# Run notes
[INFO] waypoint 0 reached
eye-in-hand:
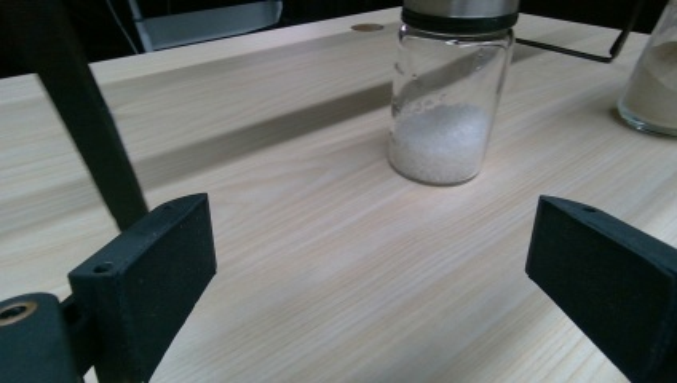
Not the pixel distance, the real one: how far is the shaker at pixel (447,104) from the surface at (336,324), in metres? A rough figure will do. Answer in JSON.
{"result_m": 0.14}

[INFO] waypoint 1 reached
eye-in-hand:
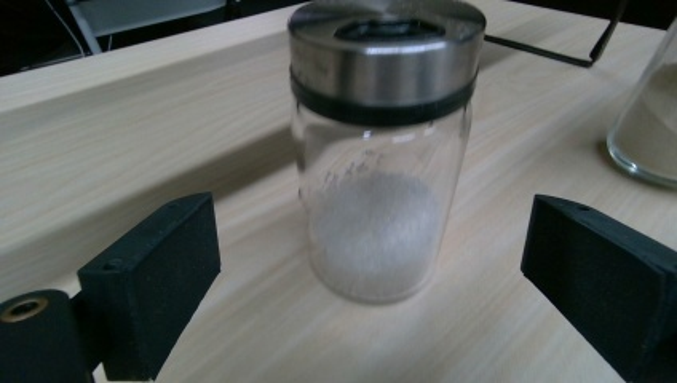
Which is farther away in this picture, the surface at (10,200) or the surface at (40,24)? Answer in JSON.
{"result": "surface at (40,24)"}

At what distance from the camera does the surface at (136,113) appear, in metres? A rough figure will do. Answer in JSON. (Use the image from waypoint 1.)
{"result_m": 0.32}

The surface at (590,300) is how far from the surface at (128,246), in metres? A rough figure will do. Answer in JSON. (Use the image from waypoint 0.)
{"result_m": 0.10}

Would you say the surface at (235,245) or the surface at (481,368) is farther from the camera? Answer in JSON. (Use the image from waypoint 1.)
{"result": "surface at (235,245)"}

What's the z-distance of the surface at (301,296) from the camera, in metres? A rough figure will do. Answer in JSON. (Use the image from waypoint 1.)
{"result_m": 0.17}

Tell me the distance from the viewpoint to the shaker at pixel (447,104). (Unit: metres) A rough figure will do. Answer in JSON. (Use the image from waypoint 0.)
{"result_m": 0.21}

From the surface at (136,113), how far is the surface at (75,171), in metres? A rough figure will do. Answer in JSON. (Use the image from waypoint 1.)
{"result_m": 0.09}

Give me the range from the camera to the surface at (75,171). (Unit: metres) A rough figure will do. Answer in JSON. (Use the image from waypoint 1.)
{"result_m": 0.25}

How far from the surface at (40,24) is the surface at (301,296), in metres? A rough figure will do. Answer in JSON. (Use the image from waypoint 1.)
{"result_m": 2.19}

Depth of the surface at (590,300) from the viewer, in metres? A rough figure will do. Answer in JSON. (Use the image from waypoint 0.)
{"result_m": 0.08}

